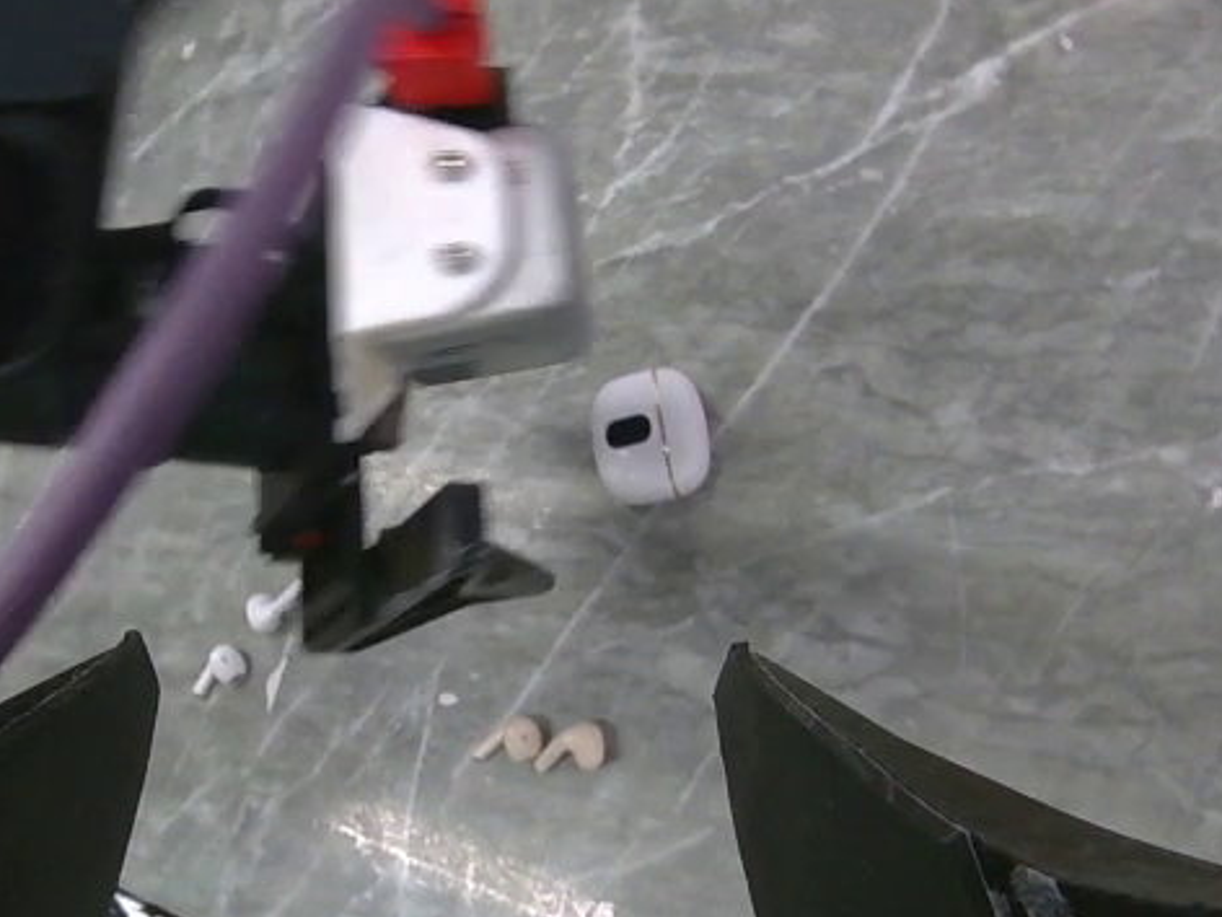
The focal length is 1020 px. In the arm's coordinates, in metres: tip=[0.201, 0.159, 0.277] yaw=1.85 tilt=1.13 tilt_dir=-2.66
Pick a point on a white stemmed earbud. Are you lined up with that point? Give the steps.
White stemmed earbud: pixel (226, 664)
Where the gripper would land if lowered straight down: (744, 730)
Gap right in the picture ~ -0.230 m
Gap up in the picture ~ 0.032 m
Picture right, in the arm's axes = (cos(yaw), sin(yaw)) = (cos(1.85), sin(1.85)) = (-0.276, 0.961)
Picture up, in the arm's axes = (-sin(yaw), cos(yaw)) = (-0.961, -0.276)
Move = gap right * picture right + gap up * picture up = -0.230 * (-0.276, 0.961) + 0.032 * (-0.961, -0.276) = (0.033, -0.230) m
Goal = tip + move = (0.201, 0.159) + (0.033, -0.230) = (0.234, -0.071) m
Distance to move = sqrt(0.033**2 + (-0.230)**2) = 0.232 m
Lined up (within 0.02 m)? 0.232 >= 0.02, so no
